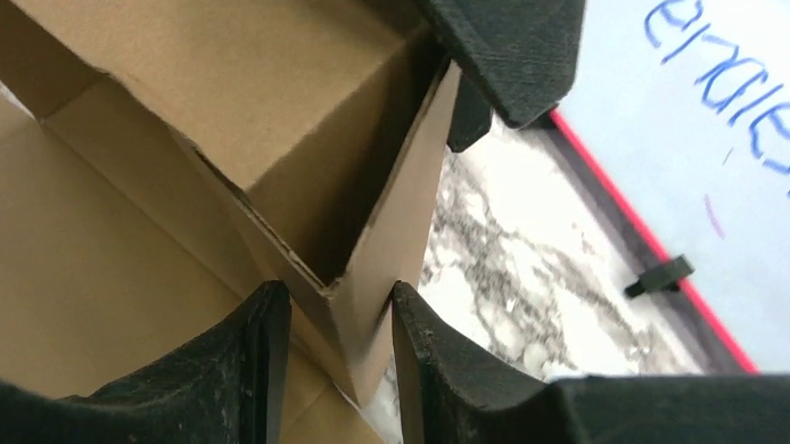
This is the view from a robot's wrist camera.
Question: Is the pixel column number of the cardboard at pixel (40, 289) lower than that of the image's centre column? Answer in JSON.
Answer: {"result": "yes"}

Question: Drag the whiteboard at pixel (697, 109) horizontally toward the nearest side edge of the frame. Which of its sides is at the front, left or right? Answer in JSON.
Answer: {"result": "right"}

Question: Which way, right or left, is the correct direction to pan the camera to centre the cardboard at pixel (40, 289)? Answer in JSON.
Answer: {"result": "left"}

